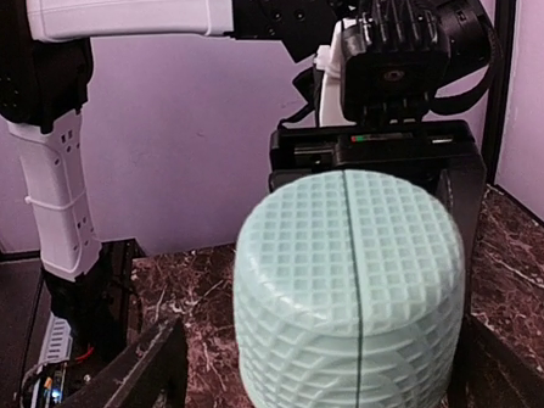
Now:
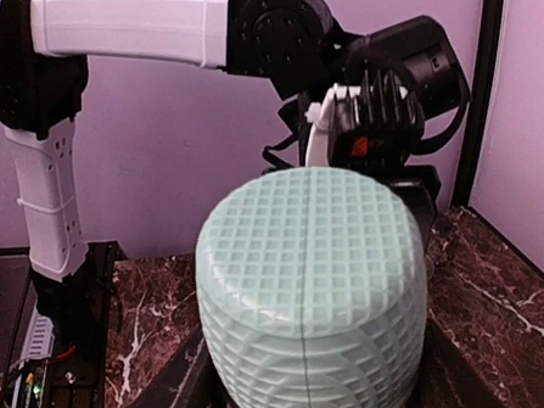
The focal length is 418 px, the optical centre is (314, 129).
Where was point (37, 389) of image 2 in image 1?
[56, 393]
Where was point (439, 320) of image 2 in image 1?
[472, 304]
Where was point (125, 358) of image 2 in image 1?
hidden
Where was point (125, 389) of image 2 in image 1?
hidden
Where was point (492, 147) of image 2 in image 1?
[515, 122]
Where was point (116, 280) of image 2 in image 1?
[134, 278]
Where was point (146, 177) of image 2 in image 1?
[161, 170]
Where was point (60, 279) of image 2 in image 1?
[73, 278]
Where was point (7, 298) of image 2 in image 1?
[25, 302]
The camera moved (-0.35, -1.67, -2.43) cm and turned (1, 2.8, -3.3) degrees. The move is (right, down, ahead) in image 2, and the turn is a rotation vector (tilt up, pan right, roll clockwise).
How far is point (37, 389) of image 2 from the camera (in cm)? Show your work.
In image 1: (56, 393)
Lens distortion: too large to triangulate
Estimated depth ≈ 38.0 cm
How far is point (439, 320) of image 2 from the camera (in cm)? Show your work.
In image 1: (472, 304)
Lens distortion: too large to triangulate
Estimated depth ≈ 55.5 cm
